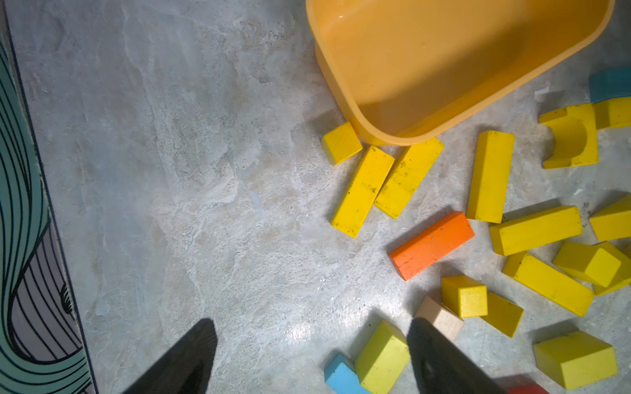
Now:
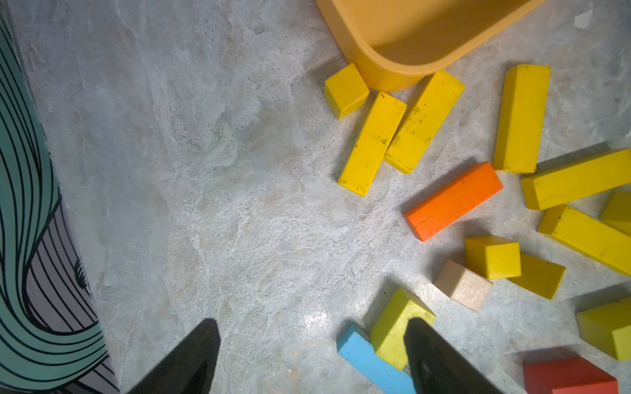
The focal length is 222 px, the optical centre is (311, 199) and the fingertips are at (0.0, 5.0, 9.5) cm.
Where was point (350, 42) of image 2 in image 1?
[345, 105]
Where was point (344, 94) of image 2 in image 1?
[339, 148]
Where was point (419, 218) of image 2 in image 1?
[402, 259]
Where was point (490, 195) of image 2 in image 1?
[463, 241]
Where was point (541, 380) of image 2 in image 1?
out of view
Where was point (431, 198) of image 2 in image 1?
[413, 241]
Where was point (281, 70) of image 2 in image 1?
[283, 117]
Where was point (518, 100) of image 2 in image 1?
[488, 160]
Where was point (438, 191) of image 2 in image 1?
[420, 235]
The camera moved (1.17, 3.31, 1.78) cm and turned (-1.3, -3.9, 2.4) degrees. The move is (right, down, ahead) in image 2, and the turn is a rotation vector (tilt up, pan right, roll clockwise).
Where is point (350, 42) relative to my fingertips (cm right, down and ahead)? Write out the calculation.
In image 1: (345, 105)
Lens distortion: small
With the camera's turn undone = (345, 105) rotated by (1.3, 3.9, -2.4) degrees = (357, 96)
Shift in y = 96 − 42 = 54 px
Pixels from centre = 96 − 199 = -103 px
Depth = (focal length × move down − pixels from centre × move ahead) ÷ shift = (222 × 3.31 − (-103) × 1.78) ÷ 54 = (734.82 − (-183.34)) ÷ 54 = 918.16 ÷ 54 = 17.0 cm
Right of the camera ≈ 3.0 cm
Down from the camera ≈ -11.3 cm
Offset = (right, down, depth) − fingertips = (3.0, -11.3, 17.0) − (0.0, 5.0, 9.5) = (3.0, -16.3, 7.5) cm
Between the fingers? no
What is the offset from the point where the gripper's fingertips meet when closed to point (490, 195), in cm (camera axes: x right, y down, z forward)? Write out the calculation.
In image 1: (463, 241)
Lens distortion: small, but non-square pixels can throw off triangulation
Depth by eye ≈ 20.7 cm
Right of the camera = (x − centre x) × depth ÷ focal length = (490 − 311) × 20.7 ÷ 222 = 16.7 cm
Down from the camera = (y − centre y) × depth ÷ focal length = (195 − 199) × 20.7 ÷ 222 = -0.4 cm
Offset = (right, down, depth) − fingertips = (16.7, -0.4, 20.7) − (0.0, 5.0, 9.5) = (16.7, -5.4, 11.2) cm
Between the fingers? no
